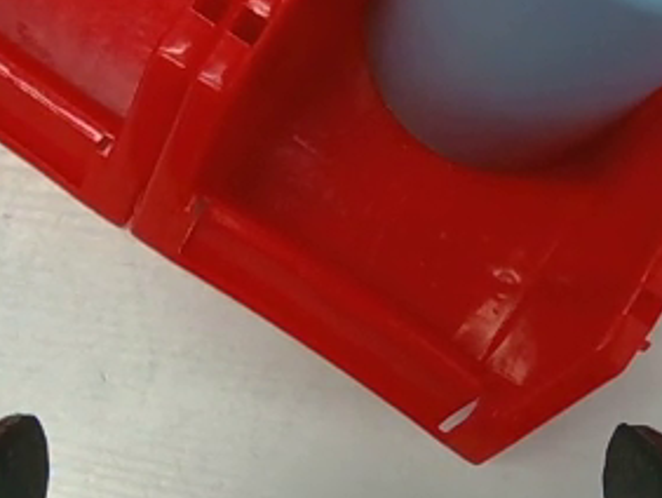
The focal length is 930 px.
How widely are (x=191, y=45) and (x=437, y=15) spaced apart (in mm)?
59

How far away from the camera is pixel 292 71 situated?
0.260 metres

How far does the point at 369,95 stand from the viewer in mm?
289

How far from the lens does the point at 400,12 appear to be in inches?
9.76

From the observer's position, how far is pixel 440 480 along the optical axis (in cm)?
28.9

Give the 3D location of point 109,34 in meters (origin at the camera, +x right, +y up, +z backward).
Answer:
(-0.067, 0.064, -0.286)

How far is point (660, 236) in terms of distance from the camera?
21.8cm

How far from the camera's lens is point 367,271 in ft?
0.940

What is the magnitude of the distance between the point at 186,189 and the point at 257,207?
5.2cm

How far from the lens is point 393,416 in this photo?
289 millimetres

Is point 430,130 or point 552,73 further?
point 430,130

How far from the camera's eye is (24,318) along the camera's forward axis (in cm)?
28.4

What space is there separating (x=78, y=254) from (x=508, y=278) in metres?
0.133

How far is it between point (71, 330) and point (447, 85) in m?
0.136

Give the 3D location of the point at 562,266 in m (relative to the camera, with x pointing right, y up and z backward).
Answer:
(0.068, -0.005, -0.271)

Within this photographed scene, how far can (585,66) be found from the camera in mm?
194

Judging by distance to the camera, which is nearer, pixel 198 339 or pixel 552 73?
pixel 552 73

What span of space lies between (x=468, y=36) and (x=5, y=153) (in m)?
0.150

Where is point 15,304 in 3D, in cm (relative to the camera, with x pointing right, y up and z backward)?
(-9.7, -1.7, -28.4)

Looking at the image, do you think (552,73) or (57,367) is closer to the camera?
(552,73)

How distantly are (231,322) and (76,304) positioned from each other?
4.8 centimetres
